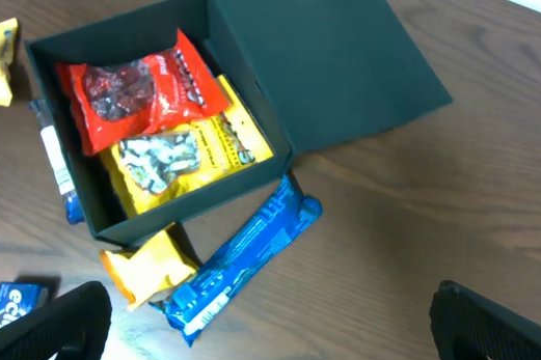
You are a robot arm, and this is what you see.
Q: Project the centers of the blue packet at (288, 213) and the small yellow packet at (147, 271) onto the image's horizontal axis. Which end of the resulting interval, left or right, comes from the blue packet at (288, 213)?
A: right
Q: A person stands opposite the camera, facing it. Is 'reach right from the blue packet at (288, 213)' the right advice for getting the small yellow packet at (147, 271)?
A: yes
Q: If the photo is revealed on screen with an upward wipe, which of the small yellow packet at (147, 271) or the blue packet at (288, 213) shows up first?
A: the small yellow packet
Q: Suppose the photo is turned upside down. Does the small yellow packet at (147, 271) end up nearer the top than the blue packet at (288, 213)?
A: yes
